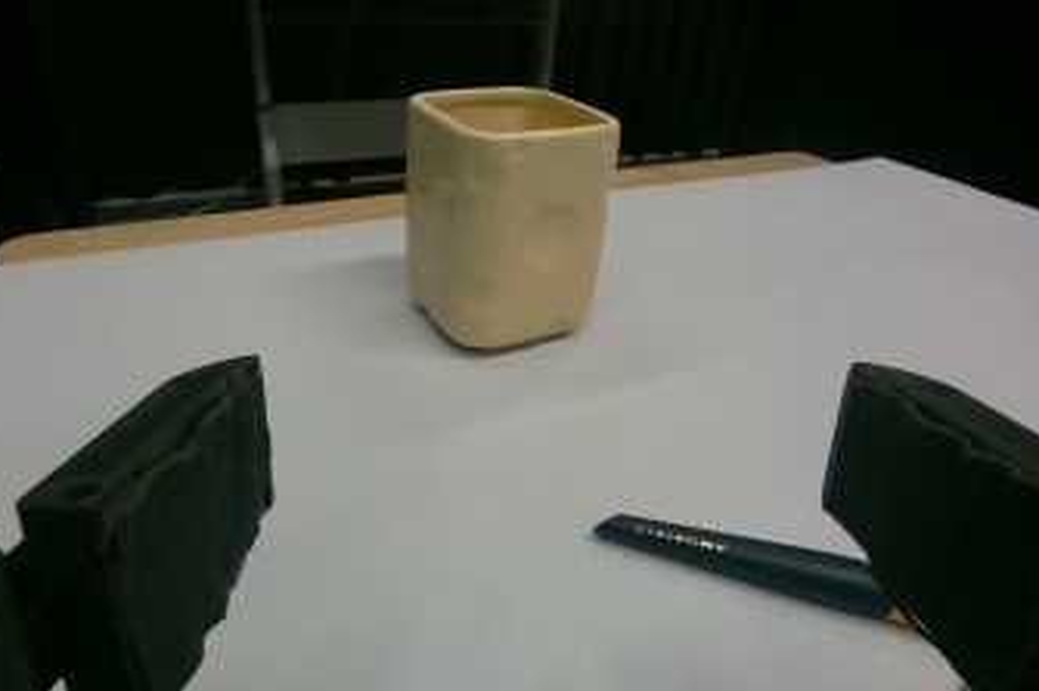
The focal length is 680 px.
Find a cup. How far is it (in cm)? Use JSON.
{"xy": [510, 215], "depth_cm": 29.8}
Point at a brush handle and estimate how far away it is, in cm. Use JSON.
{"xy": [745, 559], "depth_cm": 23.2}
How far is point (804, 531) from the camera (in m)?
0.26
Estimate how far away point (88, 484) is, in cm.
6.5
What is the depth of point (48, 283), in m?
0.38
